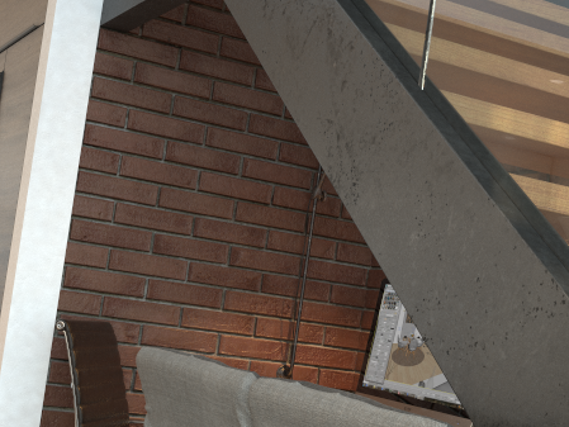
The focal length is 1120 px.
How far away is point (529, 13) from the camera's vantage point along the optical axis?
1.81 m

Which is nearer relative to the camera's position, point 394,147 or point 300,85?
point 394,147

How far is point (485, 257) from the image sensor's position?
172 centimetres

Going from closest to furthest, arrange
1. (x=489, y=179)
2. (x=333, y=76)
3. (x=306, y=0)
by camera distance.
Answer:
(x=489, y=179)
(x=333, y=76)
(x=306, y=0)

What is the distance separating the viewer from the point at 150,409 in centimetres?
259

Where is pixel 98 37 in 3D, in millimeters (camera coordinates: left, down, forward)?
(645, -609, 3980)

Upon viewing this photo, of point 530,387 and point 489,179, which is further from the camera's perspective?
point 489,179

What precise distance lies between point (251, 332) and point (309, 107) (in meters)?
1.96

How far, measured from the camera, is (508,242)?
1.67 meters

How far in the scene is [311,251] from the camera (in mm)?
4316

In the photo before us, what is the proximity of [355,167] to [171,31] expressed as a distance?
2.10 m

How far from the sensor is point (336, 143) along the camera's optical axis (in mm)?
2229

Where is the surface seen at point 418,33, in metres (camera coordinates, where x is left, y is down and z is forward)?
(-0.25, -0.33, 2.10)

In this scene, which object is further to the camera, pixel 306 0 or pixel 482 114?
pixel 306 0

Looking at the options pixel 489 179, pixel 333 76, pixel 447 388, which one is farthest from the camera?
pixel 447 388

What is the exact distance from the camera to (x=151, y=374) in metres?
2.52

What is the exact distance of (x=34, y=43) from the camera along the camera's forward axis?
13.5 ft

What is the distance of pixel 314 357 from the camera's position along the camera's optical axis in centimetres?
432

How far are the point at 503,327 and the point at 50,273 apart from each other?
98.3 inches

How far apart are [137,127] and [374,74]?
2012 millimetres

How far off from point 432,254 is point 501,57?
0.34 metres

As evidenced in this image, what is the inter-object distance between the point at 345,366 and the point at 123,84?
1373mm

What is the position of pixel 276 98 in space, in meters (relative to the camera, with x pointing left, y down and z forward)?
(0.03, -0.43, 4.27)
